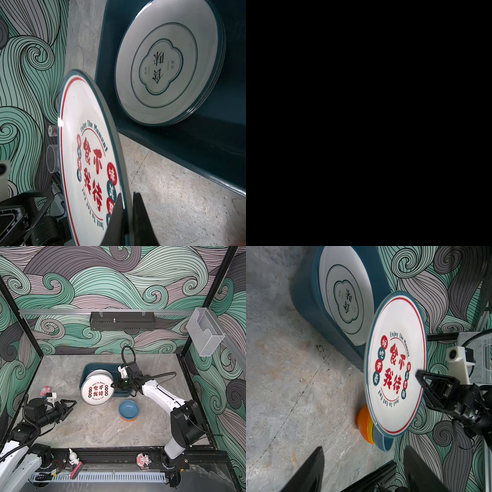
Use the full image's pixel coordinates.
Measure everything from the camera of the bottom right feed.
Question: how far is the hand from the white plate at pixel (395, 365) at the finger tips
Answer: Looks like 148mm.

